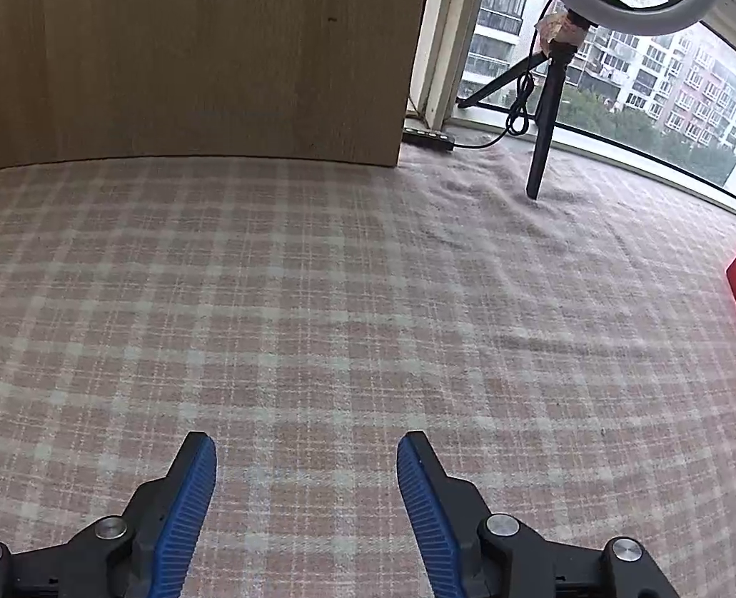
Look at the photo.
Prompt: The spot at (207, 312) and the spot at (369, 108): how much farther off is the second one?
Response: 116 millimetres

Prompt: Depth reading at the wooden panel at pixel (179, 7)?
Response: 318 millimetres

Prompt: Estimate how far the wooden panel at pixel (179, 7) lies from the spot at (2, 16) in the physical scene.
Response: 208 millimetres

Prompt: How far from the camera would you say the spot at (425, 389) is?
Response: 286 millimetres

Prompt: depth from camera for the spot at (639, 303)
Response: 397 millimetres

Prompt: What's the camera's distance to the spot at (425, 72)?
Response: 499 millimetres

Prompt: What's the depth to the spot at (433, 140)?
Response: 496 millimetres

